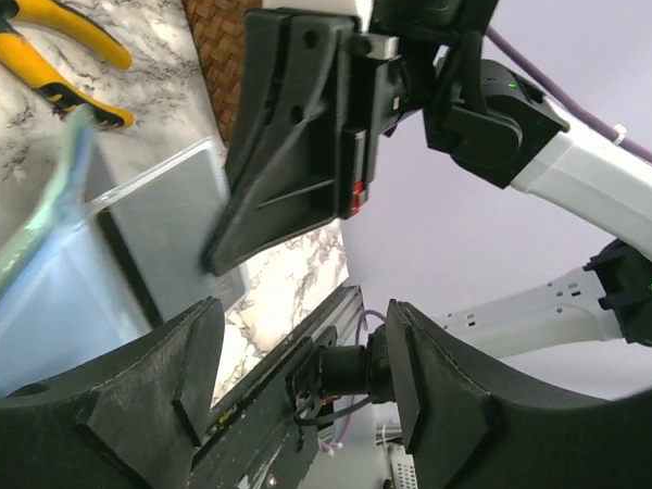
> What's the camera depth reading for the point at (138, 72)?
roughly 0.296 m
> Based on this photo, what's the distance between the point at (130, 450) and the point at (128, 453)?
roughly 0.001 m
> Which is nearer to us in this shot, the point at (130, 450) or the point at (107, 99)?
the point at (130, 450)
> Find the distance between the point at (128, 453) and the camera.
roughly 0.077 m
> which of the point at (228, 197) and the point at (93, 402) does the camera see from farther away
the point at (228, 197)
